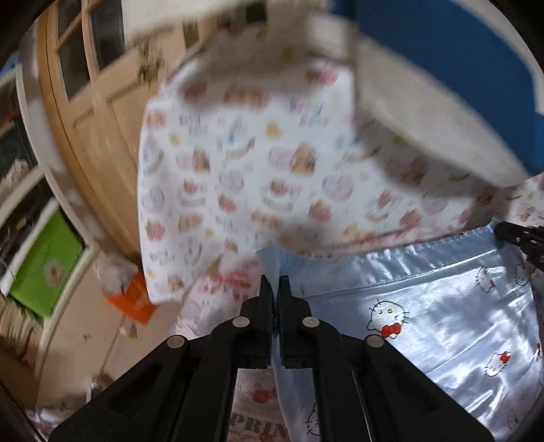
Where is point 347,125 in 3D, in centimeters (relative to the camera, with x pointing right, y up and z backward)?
(7.3, 9.7, -17.2)

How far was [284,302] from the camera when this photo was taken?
0.09 meters

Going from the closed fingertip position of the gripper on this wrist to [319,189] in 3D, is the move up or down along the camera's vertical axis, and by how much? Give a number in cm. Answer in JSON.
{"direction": "up", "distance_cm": 7.8}

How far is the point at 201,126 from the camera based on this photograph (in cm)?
20.9

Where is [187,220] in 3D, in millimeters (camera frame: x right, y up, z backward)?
(-129, 10, -305)

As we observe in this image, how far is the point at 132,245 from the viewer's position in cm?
91.6

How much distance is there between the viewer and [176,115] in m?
0.20

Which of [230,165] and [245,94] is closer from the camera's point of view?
[245,94]

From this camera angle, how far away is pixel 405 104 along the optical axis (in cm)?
9.8

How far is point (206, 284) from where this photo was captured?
0.18 metres

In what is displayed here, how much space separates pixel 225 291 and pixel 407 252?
17.8 cm

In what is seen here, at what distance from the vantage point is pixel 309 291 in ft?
0.55

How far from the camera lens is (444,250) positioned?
167 mm

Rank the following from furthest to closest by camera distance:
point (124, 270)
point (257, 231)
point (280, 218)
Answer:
point (124, 270), point (257, 231), point (280, 218)

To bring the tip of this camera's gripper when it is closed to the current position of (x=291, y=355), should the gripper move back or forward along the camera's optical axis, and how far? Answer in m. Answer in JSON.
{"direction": "back", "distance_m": 0.065}

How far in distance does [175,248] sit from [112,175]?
0.55 metres

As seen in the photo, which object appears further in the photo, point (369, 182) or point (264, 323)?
point (369, 182)

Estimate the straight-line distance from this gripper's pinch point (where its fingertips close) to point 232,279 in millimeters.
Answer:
64

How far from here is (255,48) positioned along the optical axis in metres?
0.16

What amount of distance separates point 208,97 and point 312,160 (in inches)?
5.19

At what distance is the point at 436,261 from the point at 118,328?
3.940 ft

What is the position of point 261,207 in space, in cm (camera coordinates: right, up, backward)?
(-1.2, 2.6, -27.7)

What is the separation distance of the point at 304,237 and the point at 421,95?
0.24 meters

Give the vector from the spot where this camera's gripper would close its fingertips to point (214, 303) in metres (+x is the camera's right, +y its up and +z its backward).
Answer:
(-0.047, -0.030, -0.034)

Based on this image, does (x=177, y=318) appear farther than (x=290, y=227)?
No

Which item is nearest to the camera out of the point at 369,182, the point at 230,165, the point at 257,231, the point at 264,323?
the point at 264,323

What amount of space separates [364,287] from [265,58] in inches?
9.35
